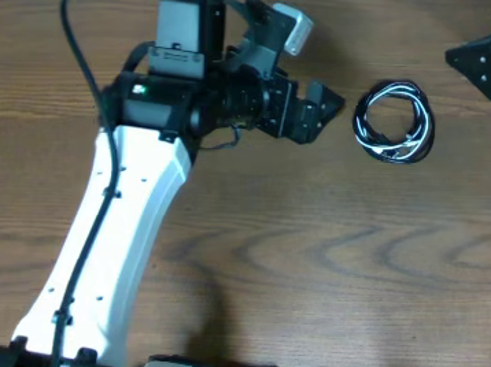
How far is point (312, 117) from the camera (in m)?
0.64
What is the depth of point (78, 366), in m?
0.40
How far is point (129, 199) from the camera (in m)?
0.46
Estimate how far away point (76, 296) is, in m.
0.42
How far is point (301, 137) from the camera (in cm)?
65.4
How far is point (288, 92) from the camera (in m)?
0.63
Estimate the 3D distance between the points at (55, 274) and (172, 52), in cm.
21.5
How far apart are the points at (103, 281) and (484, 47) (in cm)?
42.3
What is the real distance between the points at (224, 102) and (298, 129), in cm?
9.0
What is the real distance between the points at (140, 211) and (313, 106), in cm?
23.5
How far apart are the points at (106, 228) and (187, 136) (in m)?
0.10
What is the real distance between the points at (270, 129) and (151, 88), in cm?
16.8
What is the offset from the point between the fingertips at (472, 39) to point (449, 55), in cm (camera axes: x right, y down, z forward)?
-3.3, 2.4, -3.2
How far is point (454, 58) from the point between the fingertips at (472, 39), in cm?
5.4
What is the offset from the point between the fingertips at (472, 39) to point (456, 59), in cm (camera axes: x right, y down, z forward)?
-2.6, 3.0, -3.7
